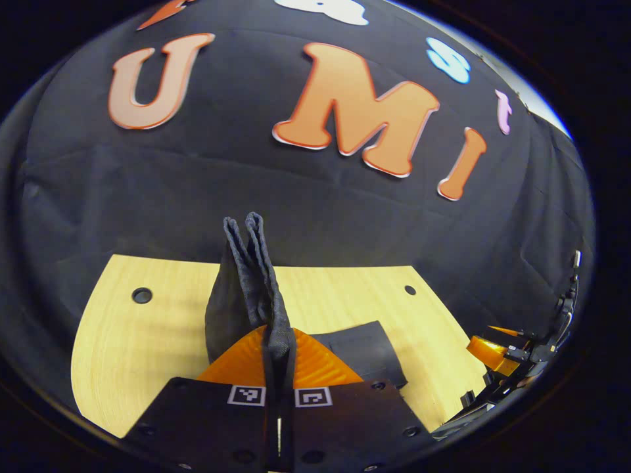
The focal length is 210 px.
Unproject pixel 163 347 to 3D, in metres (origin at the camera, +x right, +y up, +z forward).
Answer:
(-0.303, -0.267, 0.293)

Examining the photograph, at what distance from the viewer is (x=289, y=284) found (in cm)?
60.2

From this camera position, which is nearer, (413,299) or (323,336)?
(323,336)

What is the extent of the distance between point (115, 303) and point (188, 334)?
0.231 m

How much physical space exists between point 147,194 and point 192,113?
0.260m

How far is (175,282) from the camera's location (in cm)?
46.4

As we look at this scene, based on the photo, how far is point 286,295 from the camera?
1.829 ft

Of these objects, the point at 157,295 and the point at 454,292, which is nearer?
the point at 157,295

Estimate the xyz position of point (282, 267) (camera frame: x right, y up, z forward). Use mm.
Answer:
(-107, -113, 673)

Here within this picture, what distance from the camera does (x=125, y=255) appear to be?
1.581 ft

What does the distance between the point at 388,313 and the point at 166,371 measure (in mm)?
618

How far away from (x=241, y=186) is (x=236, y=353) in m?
0.450

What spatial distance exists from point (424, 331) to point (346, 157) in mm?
632

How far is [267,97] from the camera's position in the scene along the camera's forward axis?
1.146ft

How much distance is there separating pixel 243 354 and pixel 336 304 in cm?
51.8

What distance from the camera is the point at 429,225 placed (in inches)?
29.39

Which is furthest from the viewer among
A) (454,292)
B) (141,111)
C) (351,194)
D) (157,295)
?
(454,292)

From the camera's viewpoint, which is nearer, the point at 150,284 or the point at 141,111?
the point at 141,111

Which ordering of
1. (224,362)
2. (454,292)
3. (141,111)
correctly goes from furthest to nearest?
1. (454,292)
2. (141,111)
3. (224,362)

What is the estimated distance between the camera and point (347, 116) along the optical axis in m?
0.412

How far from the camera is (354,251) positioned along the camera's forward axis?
0.735 metres

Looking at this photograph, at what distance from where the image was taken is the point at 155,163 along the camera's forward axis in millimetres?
362

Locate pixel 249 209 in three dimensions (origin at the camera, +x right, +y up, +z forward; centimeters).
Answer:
(-16.8, 7.9, 51.9)
